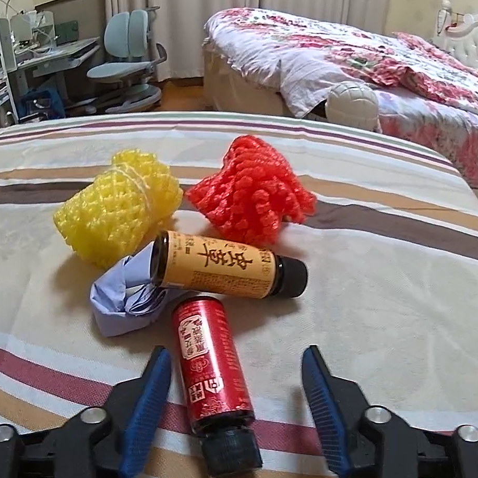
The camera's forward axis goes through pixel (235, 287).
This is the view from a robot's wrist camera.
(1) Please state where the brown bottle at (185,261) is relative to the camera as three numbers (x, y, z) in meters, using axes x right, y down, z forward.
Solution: [-0.020, -0.005, 0.121]
